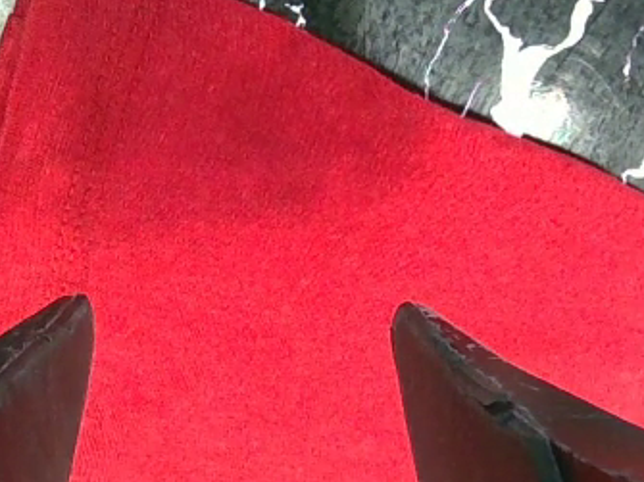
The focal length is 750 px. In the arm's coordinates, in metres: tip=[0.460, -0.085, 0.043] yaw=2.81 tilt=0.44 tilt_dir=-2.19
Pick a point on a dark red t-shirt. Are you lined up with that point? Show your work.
Dark red t-shirt: pixel (270, 254)
Where the gripper would land: (228, 251)
Offset right in the image: about 0.010 m
Offset up in the image: about -0.002 m
Image right, in the arm's axes = (cos(yaw), sin(yaw)) = (cos(2.81), sin(2.81)) = (-0.946, 0.326)
Image up, in the arm's axes = (-sin(yaw), cos(yaw)) = (-0.326, -0.946)
Move = offset right * image right + offset up * image up = 0.010 * (-0.946, 0.326) + (-0.002) * (-0.326, -0.946) = (-0.009, 0.005) m
Target = tip + move = (0.460, -0.085) + (-0.009, 0.005) = (0.451, -0.080) m
Length of the move = sqrt((-0.009)^2 + 0.005^2) = 0.010 m
Lined up (within 0.02 m)? 0.010 < 0.02, so yes
